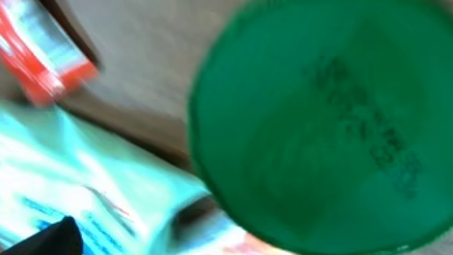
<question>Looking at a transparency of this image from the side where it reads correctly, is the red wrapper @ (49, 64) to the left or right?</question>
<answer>left</answer>
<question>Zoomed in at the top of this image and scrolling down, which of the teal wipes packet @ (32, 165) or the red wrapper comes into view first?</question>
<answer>the red wrapper</answer>
